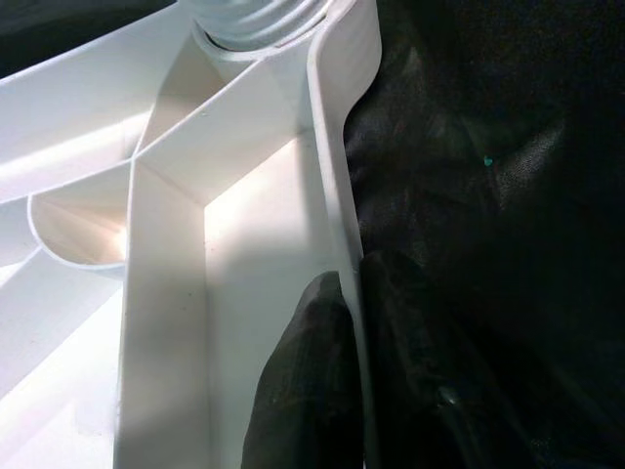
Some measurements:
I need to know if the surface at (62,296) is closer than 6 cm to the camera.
No.
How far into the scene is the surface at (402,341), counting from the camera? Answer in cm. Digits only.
6.4
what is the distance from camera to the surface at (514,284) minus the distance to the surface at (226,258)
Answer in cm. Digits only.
-4.4
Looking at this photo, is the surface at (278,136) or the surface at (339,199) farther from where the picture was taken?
surface at (278,136)
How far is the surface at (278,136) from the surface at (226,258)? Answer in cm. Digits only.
4.6
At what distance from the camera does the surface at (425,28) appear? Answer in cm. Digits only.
12.5
